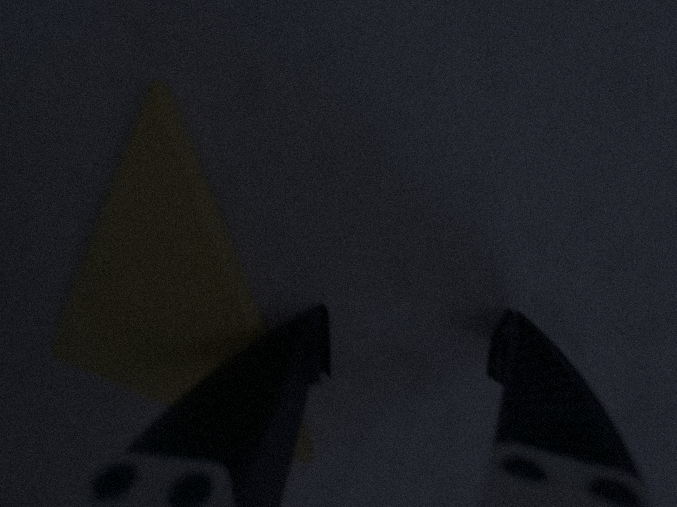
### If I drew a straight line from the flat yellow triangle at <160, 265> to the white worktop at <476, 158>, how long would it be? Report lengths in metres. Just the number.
0.080

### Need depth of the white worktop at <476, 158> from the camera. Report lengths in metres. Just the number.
0.115

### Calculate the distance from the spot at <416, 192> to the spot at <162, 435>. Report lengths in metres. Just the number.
0.074

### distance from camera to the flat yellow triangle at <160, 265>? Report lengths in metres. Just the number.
0.114

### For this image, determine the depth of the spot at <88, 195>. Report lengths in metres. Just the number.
0.112

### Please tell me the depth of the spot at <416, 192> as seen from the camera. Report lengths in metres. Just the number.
0.114

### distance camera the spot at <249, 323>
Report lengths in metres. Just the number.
0.120

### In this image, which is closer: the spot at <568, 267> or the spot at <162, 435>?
spot at <162, 435>

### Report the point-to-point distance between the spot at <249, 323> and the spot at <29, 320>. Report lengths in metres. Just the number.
0.054

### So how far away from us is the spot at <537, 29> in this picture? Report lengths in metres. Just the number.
0.108

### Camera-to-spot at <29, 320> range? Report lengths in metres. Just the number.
0.118

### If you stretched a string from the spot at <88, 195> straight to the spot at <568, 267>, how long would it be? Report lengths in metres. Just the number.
0.119

